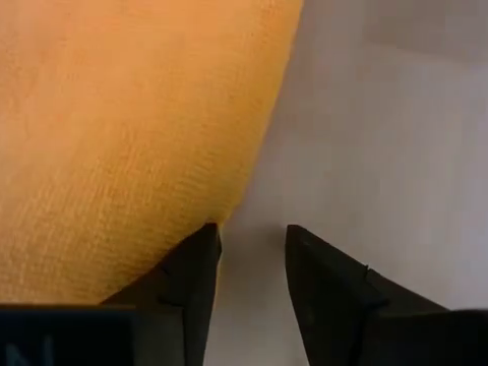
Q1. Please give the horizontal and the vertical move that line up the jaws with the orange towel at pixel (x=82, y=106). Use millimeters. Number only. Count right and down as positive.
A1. -55, -44

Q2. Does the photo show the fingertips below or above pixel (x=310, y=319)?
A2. above

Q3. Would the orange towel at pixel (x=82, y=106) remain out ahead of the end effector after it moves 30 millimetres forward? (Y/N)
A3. N

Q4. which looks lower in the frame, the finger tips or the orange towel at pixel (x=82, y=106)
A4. the finger tips

